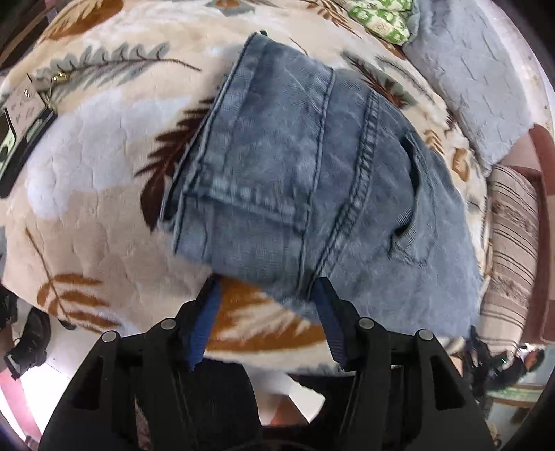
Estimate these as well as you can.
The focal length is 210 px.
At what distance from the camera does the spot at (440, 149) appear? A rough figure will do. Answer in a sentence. The spot at (440, 149) has a depth from the camera of 28 centimeters.
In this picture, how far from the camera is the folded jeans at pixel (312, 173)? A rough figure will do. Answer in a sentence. Looking through the camera, the folded jeans at pixel (312, 173) is about 12 centimeters away.
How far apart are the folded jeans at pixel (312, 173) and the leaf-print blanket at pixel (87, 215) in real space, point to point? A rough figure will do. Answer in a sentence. Between the folded jeans at pixel (312, 173) and the leaf-print blanket at pixel (87, 215), the distance is 14 centimeters.
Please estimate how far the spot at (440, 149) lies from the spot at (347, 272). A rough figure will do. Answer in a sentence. Measured in 3D, the distance from the spot at (440, 149) to the spot at (347, 272) is 36 centimeters.
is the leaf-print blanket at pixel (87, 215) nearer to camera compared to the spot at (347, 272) Yes.
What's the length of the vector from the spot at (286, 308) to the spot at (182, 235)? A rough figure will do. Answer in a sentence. distance from the spot at (286, 308) to the spot at (182, 235) is roughly 8 centimeters
